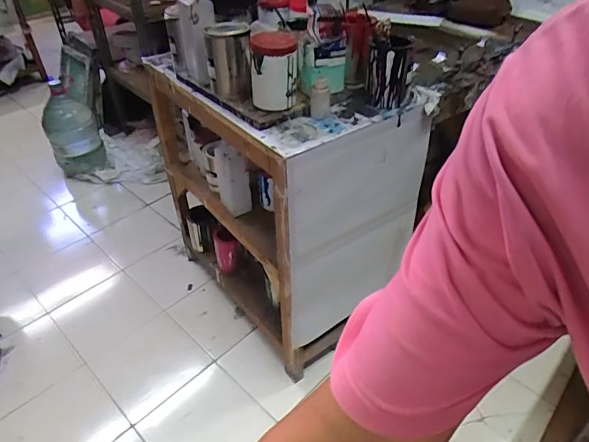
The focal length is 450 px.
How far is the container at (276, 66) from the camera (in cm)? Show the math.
Edge pixels: (273, 30), (273, 111)
Real size ≈ 18.3 cm
Size in pixels = 111 - 30 = 81 px
Distance from the camera = focal length * real size / size in pixels = 450 * 18.3 / 81 = 101.7 cm
